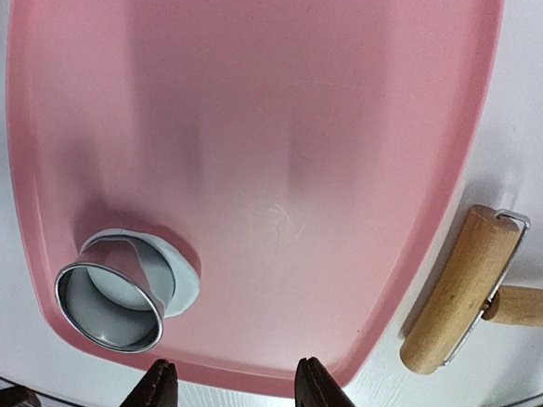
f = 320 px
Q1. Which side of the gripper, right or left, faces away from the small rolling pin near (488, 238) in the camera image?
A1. left

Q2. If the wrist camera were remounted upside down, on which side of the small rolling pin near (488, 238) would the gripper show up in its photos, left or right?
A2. right

